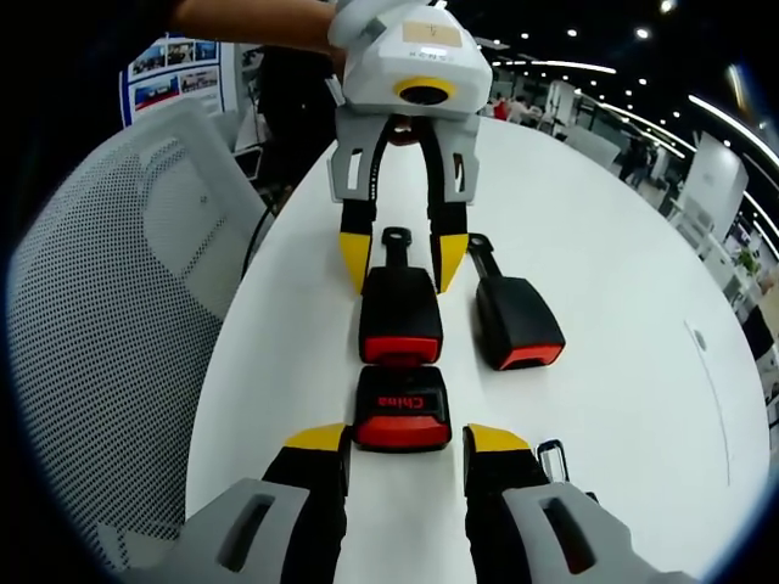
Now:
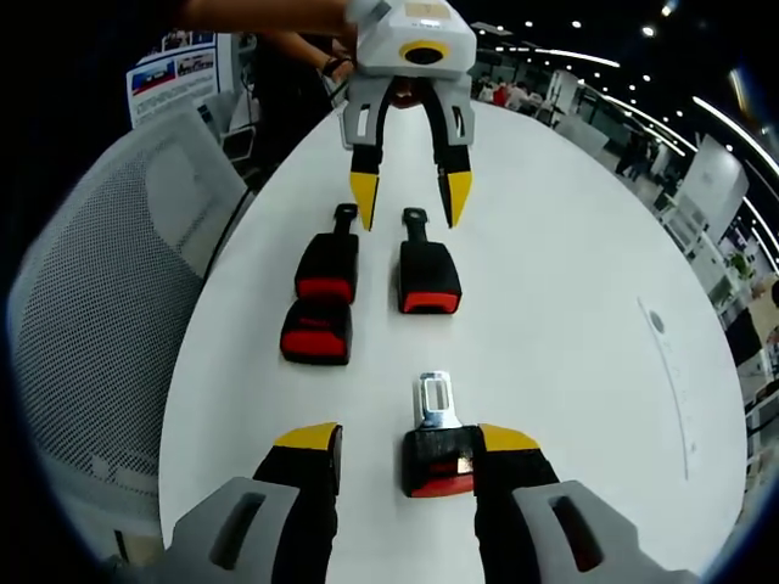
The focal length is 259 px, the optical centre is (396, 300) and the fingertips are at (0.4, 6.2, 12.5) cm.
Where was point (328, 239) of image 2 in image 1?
[383, 274]
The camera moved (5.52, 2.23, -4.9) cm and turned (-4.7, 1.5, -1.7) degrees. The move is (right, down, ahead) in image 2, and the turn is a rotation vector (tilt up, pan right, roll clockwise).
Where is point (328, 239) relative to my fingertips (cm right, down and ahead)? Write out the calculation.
In image 1: (383, 274)
Lens distortion: too large to triangulate
Depth: about 23.3 cm
Right of the camera: about -6.5 cm
Down from the camera: about -5.8 cm
From the fingertips = (right, down, depth) - fingertips = (-6.5, -5.8, 23.3) - (0.4, 6.2, 12.5) = (-6.9, -12.0, 10.8) cm
Between the fingers? no
